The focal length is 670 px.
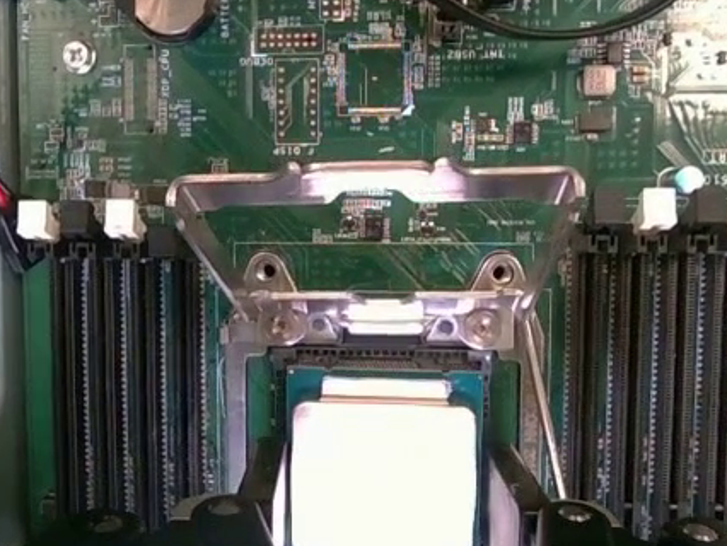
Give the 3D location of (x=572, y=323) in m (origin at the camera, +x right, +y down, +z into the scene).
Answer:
(0.049, 0.012, 0.160)

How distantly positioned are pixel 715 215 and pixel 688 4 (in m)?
0.053

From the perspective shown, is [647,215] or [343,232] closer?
[647,215]

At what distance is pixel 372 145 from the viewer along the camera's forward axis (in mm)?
162

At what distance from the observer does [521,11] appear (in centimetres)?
15.8

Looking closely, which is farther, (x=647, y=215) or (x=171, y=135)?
(x=171, y=135)

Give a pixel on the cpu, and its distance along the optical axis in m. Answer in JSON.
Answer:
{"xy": [383, 482], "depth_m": 0.146}

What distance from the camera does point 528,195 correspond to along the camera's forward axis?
156 millimetres

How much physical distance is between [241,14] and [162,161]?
0.040 meters

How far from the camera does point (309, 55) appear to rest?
16.1 centimetres

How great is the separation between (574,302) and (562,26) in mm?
64

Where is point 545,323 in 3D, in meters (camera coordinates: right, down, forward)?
(0.043, 0.012, 0.161)

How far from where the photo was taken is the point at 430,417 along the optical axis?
0.147m

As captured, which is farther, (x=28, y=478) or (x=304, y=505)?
(x=28, y=478)

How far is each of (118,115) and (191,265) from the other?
42 mm

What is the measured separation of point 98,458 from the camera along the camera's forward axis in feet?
0.547

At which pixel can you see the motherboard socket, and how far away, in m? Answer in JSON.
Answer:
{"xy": [376, 357], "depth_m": 0.158}

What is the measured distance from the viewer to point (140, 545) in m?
0.095

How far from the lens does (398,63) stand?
6.31 inches
